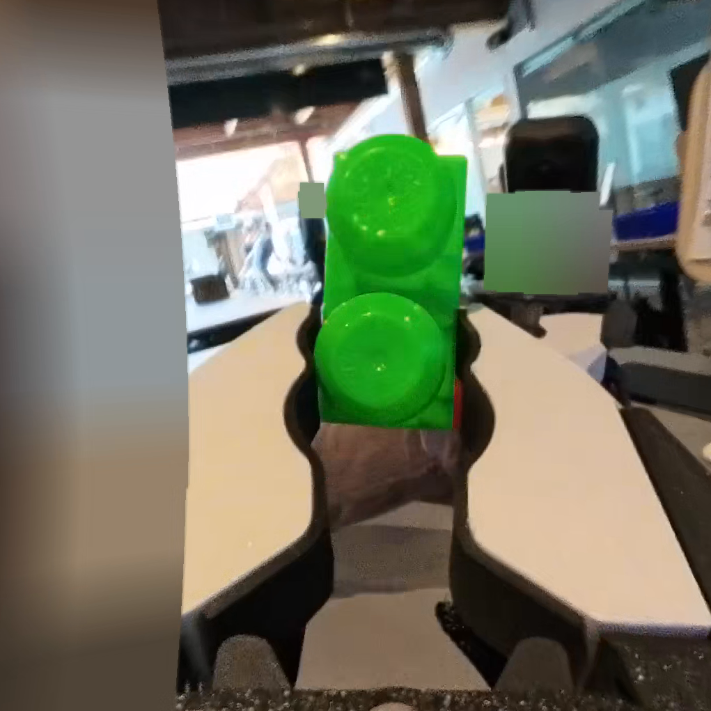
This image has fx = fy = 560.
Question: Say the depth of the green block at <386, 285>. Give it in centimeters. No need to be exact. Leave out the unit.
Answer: 12

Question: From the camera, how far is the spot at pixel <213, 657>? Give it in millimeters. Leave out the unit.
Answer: 64

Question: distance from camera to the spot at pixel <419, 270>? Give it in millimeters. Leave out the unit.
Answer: 120

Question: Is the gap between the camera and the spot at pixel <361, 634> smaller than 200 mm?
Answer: Nope.

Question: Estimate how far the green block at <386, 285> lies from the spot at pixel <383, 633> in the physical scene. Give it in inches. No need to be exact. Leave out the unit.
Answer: 14

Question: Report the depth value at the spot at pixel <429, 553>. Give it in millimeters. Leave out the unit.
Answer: 477

